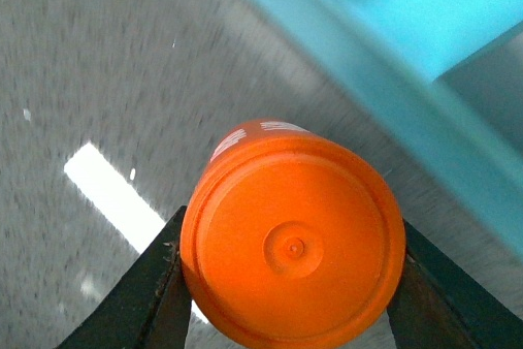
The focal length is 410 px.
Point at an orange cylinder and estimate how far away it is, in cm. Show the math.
Pixel: (294, 234)
Edges: (191, 200), (393, 291)
Size in pixels = sqrt((393 - 191)**2 + (291 - 200)**2) = 222 px
Actual size ~ 4.4 cm
Distance from the camera = focal length * actual size / size in pixels = 410 * 4.4 / 222 = 8.1 cm
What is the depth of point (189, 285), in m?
0.080
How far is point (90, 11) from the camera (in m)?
0.269
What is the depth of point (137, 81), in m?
0.261
